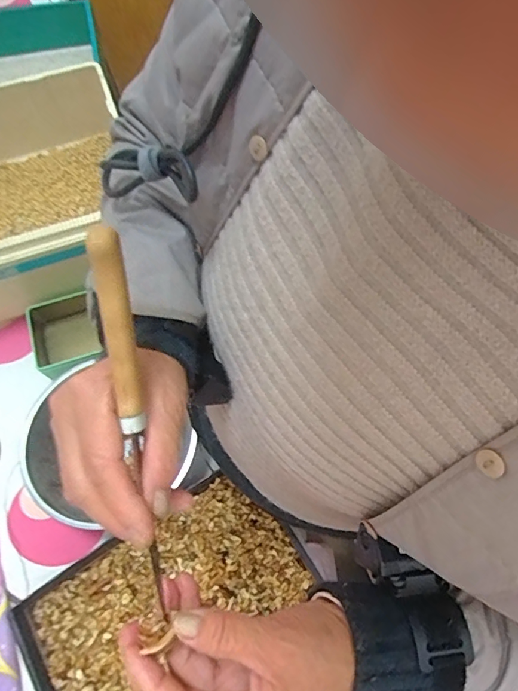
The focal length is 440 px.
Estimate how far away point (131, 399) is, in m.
0.225
